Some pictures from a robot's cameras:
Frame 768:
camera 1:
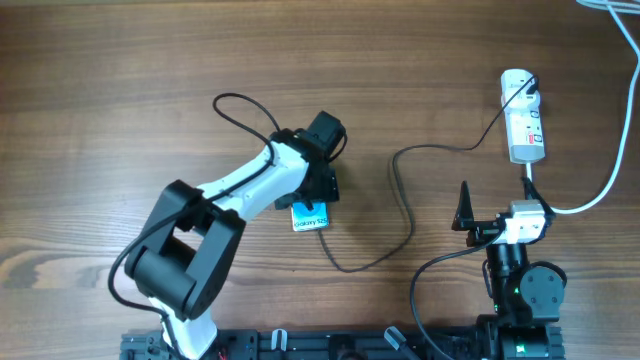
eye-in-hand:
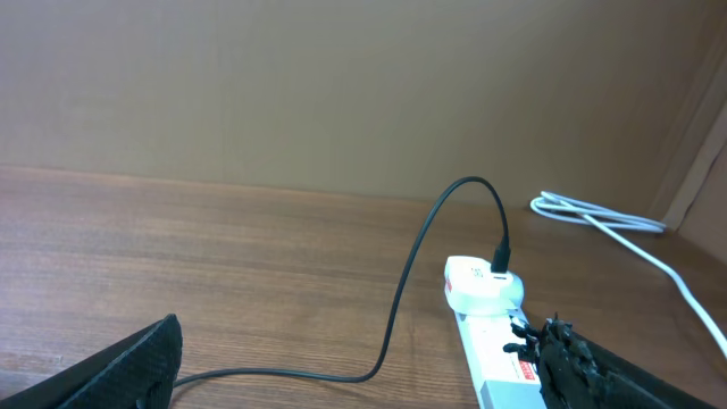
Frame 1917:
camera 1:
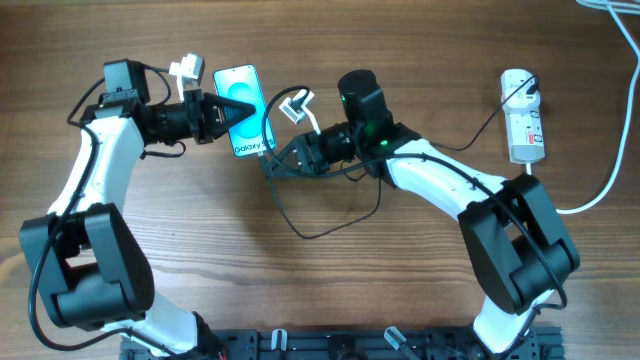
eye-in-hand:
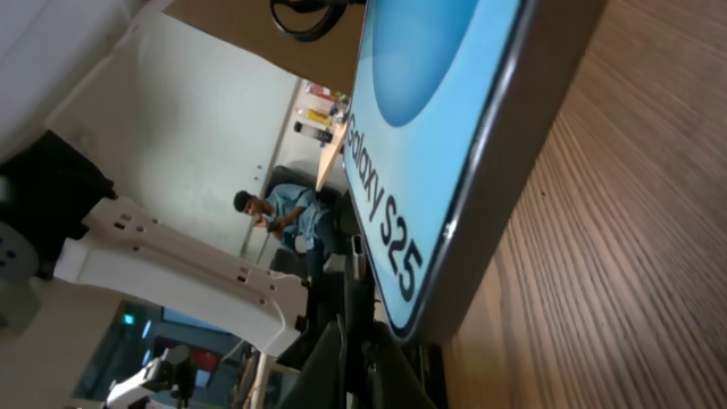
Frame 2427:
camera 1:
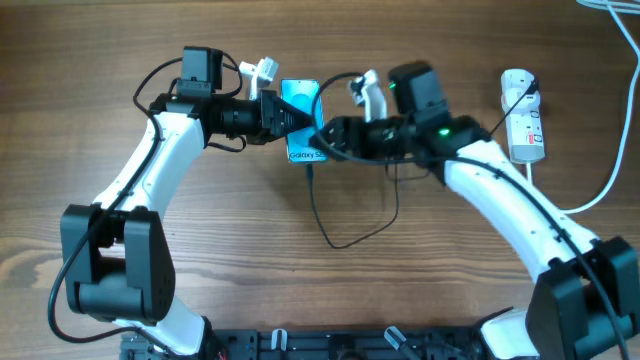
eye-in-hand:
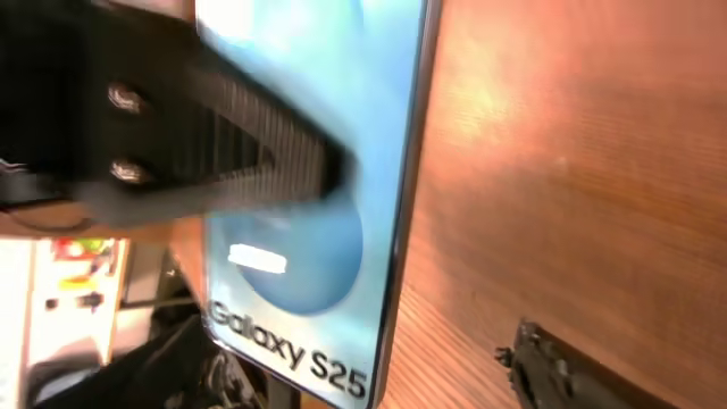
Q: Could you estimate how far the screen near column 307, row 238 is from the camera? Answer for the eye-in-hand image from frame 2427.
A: 99 millimeters
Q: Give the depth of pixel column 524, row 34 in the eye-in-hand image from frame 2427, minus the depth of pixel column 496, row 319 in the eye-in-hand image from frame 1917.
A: -83 millimeters
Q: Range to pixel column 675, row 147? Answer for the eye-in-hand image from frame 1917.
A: 228 millimeters
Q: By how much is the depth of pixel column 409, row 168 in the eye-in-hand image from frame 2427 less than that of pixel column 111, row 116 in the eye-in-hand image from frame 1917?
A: 2300 millimeters
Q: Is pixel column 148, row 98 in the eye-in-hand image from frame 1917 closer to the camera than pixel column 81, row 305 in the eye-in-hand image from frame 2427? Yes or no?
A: no
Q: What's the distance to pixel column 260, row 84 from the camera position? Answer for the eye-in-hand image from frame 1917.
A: 2205 millimeters
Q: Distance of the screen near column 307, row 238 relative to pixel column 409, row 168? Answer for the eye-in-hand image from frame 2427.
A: 35 millimeters
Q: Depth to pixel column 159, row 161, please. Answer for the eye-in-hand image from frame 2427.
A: 100 millimeters
